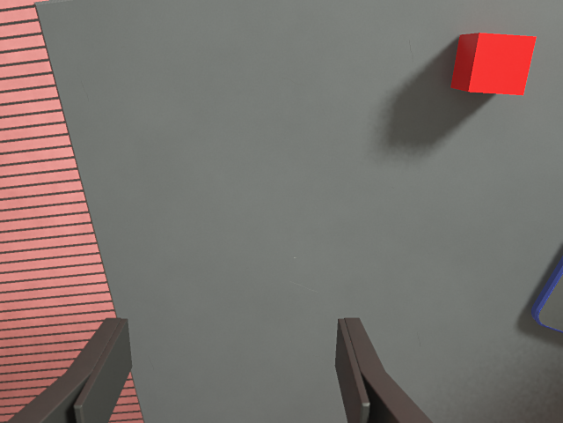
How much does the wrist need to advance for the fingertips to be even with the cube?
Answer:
120 mm
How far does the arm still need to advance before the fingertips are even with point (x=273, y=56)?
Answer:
156 mm
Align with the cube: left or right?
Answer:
Right
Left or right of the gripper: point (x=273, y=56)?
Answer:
Right
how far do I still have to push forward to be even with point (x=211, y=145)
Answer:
158 mm
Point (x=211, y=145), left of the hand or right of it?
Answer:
Left
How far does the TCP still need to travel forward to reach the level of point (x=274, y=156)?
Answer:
156 mm
